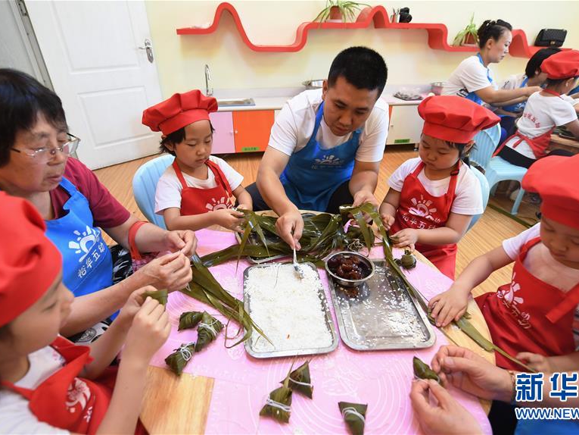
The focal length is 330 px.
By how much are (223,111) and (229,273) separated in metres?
3.43

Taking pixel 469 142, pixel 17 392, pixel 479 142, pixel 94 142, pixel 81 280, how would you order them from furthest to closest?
pixel 94 142
pixel 479 142
pixel 469 142
pixel 81 280
pixel 17 392

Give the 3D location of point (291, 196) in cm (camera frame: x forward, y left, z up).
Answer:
(239, -1, 15)

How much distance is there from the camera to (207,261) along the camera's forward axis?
1352mm

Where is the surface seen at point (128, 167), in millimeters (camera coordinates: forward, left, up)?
(4451, 2167, 666)

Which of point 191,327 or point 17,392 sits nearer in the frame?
point 17,392

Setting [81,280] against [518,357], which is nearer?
[518,357]

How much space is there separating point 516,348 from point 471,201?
2.38 feet

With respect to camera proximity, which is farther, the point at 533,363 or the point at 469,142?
the point at 469,142

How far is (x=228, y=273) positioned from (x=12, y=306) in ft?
2.50

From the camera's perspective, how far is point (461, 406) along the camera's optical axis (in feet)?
2.69

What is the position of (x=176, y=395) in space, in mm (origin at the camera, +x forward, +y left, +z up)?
(856, 292, -462)

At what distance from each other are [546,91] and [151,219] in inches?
140

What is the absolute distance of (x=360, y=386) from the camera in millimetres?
890

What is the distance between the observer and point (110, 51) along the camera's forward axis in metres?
3.93

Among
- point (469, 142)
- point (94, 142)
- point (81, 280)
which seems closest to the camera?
point (81, 280)

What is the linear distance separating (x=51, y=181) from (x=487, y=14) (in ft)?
19.2

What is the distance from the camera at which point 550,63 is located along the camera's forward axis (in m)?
2.82

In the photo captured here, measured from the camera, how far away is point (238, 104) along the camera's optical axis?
15.1 feet

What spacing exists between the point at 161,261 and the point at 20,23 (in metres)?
3.98

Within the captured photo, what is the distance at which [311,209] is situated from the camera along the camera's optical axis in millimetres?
2404

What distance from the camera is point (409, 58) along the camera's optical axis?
4.96m

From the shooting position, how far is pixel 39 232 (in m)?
0.66
